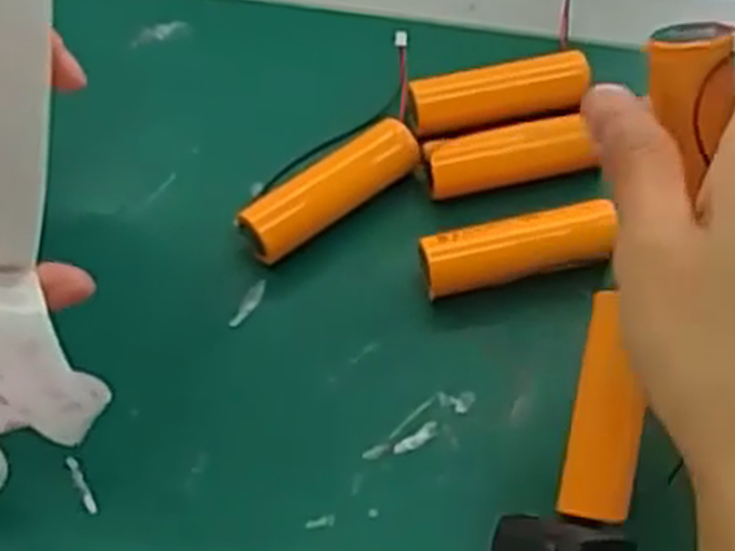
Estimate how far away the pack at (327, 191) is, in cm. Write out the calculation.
Endpoints: (250, 242), (412, 134)
True size ≈ 7.3 cm
Size in pixels = sqrt((412 - 250)^2 + (242 - 134)^2) = 195 px
Focal length ≈ 1050 px
Distance from the camera = focal length * true size / size in pixels = 1050 * 7.3 / 195 = 39.3 cm
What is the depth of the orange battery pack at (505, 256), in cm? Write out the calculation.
Endpoints: (422, 271), (615, 226)
True size ≈ 7.1 cm
Size in pixels = sqrt((615 - 422)^2 + (271 - 226)^2) = 198 px
Distance from the camera = focal length * true size / size in pixels = 1050 * 7.1 / 198 = 37.7 cm
